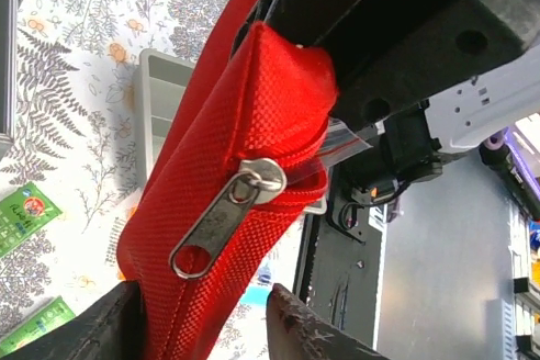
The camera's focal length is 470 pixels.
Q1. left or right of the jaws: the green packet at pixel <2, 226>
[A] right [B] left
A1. B

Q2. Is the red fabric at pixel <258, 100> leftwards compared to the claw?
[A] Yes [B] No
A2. B

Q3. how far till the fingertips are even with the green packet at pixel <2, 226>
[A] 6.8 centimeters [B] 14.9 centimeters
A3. B

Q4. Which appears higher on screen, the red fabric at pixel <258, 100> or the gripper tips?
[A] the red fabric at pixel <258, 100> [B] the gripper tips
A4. A

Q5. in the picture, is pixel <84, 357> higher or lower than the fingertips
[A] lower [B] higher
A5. A

